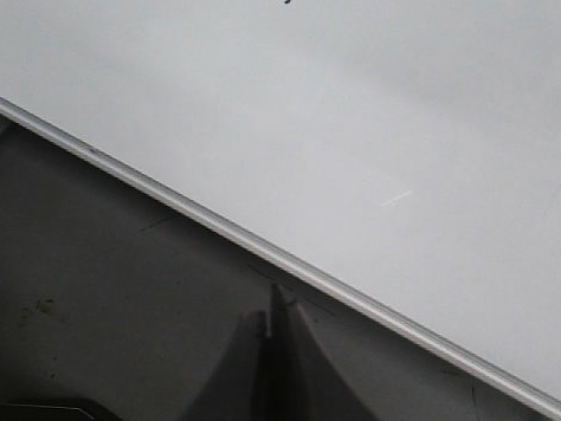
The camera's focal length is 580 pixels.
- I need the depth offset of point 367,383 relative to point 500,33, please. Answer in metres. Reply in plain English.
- The additional distance from the camera to point 367,383, beyond point 500,33, is 0.784m.
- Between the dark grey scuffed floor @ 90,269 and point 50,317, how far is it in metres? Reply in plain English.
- Taking depth into account, point 50,317 and the dark grey scuffed floor @ 90,269 are 0.123m apart.
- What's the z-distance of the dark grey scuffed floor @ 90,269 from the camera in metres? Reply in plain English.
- The distance between the lens and the dark grey scuffed floor @ 90,269 is 1.229m.
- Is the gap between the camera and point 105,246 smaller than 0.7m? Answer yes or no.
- no
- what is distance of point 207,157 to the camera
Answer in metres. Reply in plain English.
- The z-distance from the camera to point 207,157 is 0.479m.
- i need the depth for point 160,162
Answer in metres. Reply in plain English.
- Point 160,162 is at a depth of 0.503m.
